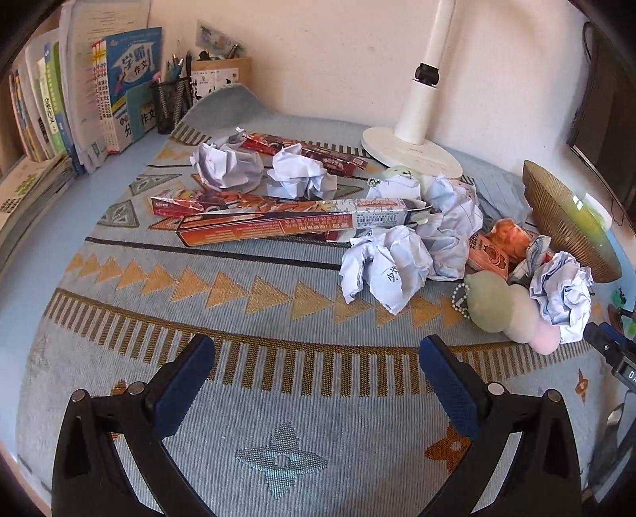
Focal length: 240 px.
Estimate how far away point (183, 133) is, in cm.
27.2
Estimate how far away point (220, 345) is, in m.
0.13
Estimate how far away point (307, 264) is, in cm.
17.2
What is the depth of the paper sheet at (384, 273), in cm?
12.9
